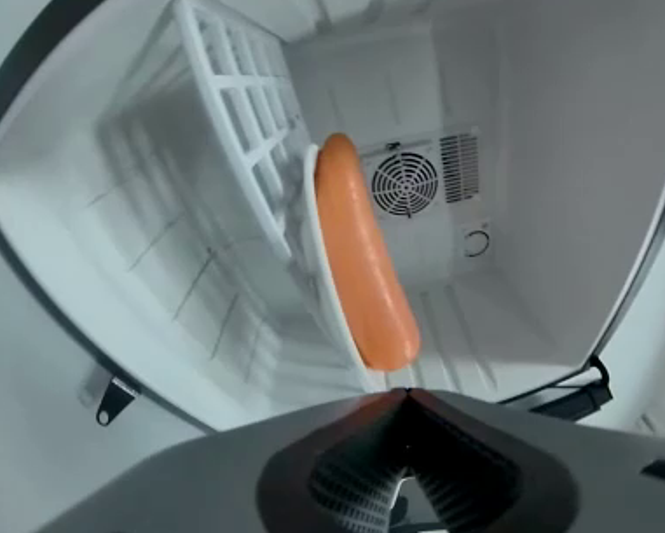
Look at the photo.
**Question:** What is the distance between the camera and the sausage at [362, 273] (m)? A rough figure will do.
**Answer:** Roughly 0.17 m from the viewpoint.

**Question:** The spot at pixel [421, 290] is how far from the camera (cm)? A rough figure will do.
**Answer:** Depth: 39 cm.

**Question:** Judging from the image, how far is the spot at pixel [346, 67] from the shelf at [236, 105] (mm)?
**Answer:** That's roughly 177 mm.

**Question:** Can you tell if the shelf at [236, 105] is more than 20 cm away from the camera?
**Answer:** No

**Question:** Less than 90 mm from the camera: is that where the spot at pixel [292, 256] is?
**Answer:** No

